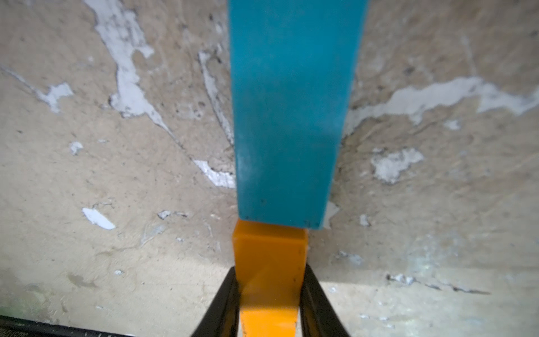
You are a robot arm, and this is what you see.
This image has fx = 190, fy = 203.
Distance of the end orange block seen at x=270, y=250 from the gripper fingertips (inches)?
1.2 in, roughly.

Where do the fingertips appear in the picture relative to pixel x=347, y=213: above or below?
The fingertips appear below pixel x=347, y=213 in the picture.

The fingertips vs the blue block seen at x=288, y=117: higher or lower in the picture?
The fingertips are lower in the picture.

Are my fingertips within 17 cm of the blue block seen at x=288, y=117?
yes

